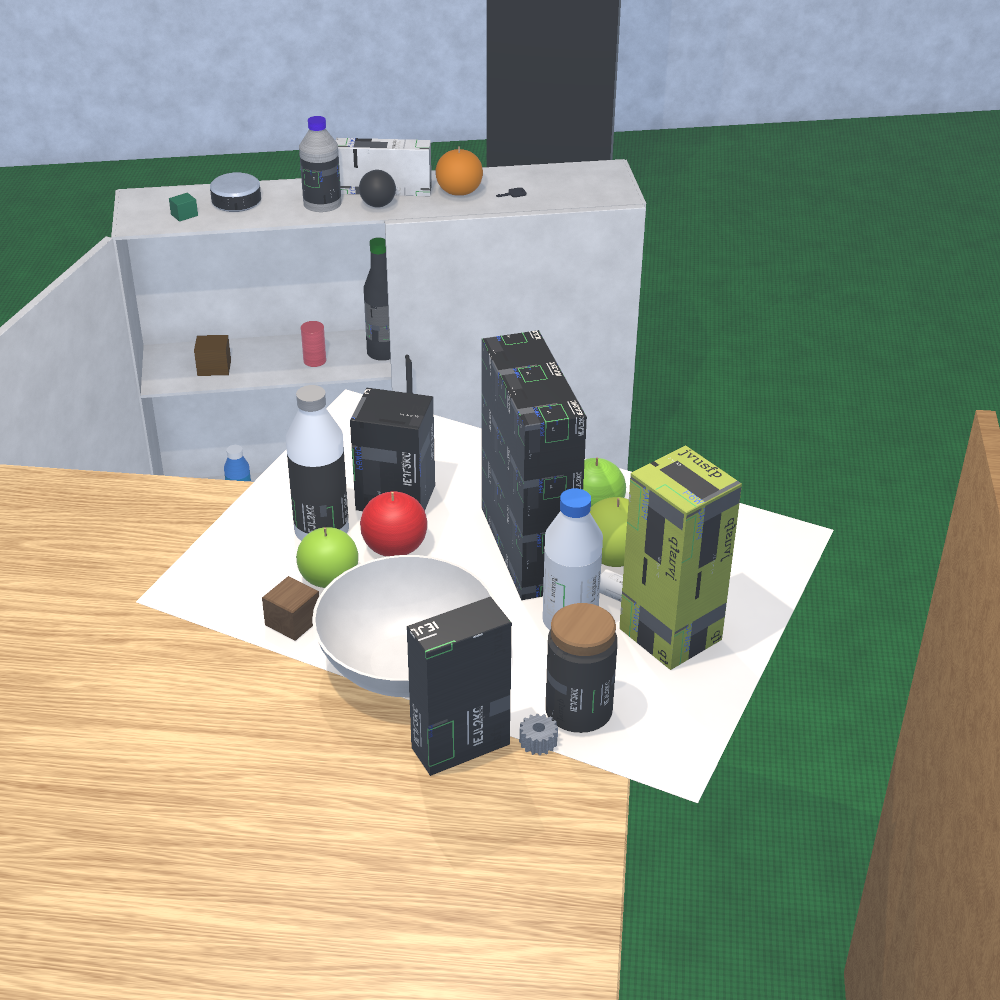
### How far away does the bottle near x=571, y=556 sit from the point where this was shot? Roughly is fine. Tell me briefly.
156 cm from the camera.

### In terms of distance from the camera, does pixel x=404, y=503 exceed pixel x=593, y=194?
nope

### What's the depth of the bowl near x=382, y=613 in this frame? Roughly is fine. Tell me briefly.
Its depth is about 163 cm.

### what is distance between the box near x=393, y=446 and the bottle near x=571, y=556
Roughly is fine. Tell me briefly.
About 27 cm, straight-line.

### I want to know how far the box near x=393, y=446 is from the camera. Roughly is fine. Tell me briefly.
Roughly 172 cm from the viewpoint.

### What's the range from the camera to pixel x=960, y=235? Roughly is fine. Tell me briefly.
Roughly 399 cm.

